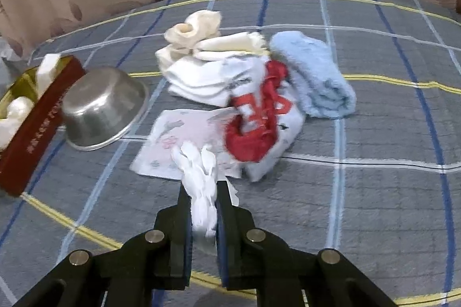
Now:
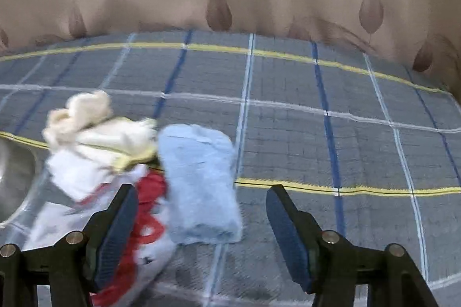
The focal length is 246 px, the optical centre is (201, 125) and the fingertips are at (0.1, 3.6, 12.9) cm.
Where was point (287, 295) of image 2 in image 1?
[401, 156]
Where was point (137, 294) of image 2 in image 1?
[277, 160]
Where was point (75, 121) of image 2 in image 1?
[196, 32]
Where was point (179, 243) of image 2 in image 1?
[306, 113]
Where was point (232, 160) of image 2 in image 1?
[332, 58]
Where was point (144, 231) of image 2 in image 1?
[276, 105]
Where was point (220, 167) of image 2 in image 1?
[327, 58]
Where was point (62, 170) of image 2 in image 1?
[182, 75]
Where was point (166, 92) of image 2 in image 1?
[259, 26]
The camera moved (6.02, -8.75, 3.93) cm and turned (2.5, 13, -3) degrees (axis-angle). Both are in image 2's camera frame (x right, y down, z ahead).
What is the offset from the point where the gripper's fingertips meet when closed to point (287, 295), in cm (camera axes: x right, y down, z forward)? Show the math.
Same point in image 1: (401, 156)
Lens distortion: too large to triangulate
Estimated depth ≈ 14.5 cm
Right of the camera ≈ 6.5 cm
Down from the camera ≈ 12.9 cm
Offset = (right, down, depth) - fingertips = (6.5, 12.9, 14.5) - (0.1, 3.6, 12.9) = (6.4, 9.3, 1.6) cm
Between the fingers? no
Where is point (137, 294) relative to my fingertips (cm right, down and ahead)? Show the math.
Same point in image 1: (277, 160)
Lens distortion: too large to triangulate
Estimated depth ≈ 14.2 cm
Right of the camera ≈ -4.6 cm
Down from the camera ≈ 12.1 cm
Offset = (right, down, depth) - fingertips = (-4.6, 12.1, 14.2) - (0.1, 3.6, 12.9) = (-4.7, 8.5, 1.3) cm
Between the fingers? no
